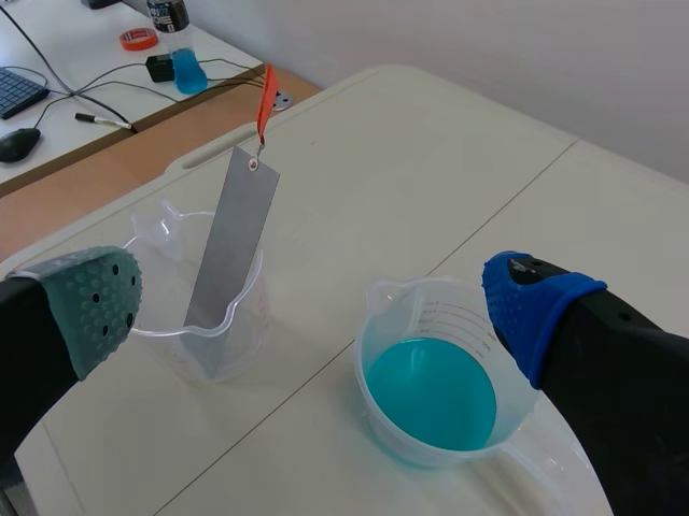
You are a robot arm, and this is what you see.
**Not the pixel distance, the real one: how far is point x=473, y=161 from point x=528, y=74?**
I'd say 0.245 meters.

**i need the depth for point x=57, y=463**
Roughly 0.262 meters from the viewpoint.

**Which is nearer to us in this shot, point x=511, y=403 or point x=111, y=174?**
point x=511, y=403

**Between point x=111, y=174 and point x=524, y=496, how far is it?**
0.817 meters or so.

